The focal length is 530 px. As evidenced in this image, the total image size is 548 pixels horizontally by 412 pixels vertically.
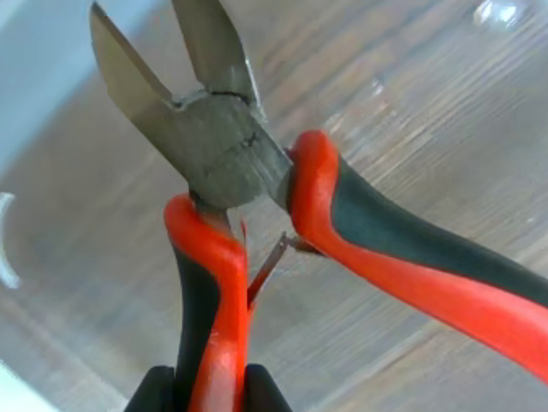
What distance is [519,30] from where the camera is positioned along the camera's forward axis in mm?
186

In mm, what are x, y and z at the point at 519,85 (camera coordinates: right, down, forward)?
(84, -41, 192)

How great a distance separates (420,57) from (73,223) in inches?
5.43

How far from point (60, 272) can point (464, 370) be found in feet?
0.548

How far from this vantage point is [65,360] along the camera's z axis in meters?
0.210

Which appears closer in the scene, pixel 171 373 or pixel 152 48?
pixel 171 373

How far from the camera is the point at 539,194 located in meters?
0.204

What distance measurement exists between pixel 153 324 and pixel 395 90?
0.127 metres

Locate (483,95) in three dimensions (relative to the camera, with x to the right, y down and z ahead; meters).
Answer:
(0.072, -0.038, 0.191)

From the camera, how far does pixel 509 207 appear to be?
20.4 centimetres

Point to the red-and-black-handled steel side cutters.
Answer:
(228, 140)

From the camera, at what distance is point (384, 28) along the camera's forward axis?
0.182 metres

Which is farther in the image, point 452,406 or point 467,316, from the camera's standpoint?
point 452,406

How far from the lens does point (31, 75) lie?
0.177 metres

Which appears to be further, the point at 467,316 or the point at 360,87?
the point at 360,87

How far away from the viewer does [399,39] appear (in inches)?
7.23

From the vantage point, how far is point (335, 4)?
0.586 ft

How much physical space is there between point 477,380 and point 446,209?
7.6 centimetres
